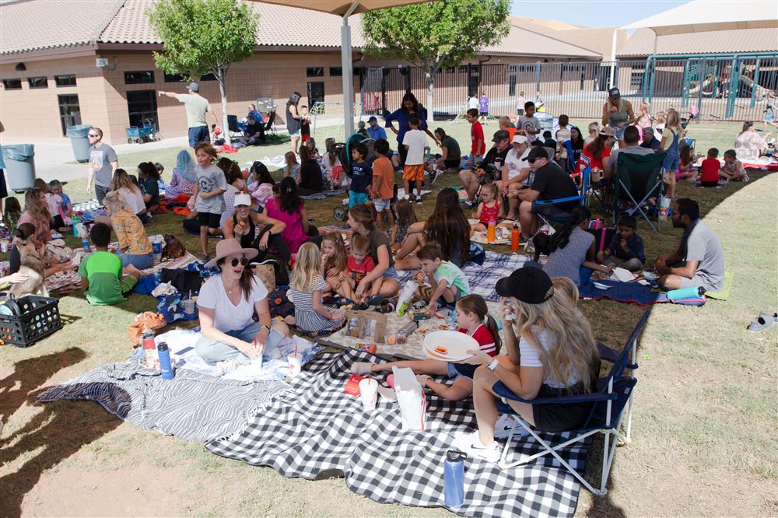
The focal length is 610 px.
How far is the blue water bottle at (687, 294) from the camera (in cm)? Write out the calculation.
Endpoints: (666, 296), (704, 292)
True span ≈ 40.3 cm
Span in the image = √((704 − 666)² + (296 − 292)²) = 38 px
Distance = focal length × true span / span in the image = 610 × 40.3 / 38 = 646.9 cm
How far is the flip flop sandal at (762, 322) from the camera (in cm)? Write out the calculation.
Endpoints: (746, 327), (776, 317)
True span ≈ 28.8 cm
Span in the image = √((776 − 746)² + (327 − 317)²) = 32 px
Distance = focal length × true span / span in the image = 610 × 28.8 / 32 = 549.0 cm
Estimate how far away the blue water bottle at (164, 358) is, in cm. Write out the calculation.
Endpoints: (163, 341), (168, 380)
True span ≈ 32.2 cm
Span in the image = √((168 − 163)² + (380 − 341)²) = 39 px
Distance = focal length × true span / span in the image = 610 × 32.2 / 39 = 503.6 cm
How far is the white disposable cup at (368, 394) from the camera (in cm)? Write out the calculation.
Endpoints: (368, 377), (371, 410)
True span ≈ 24.4 cm
Span in the image = √((371 − 368)² + (410 − 377)²) = 33 px
Distance = focal length × true span / span in the image = 610 × 24.4 / 33 = 451.0 cm
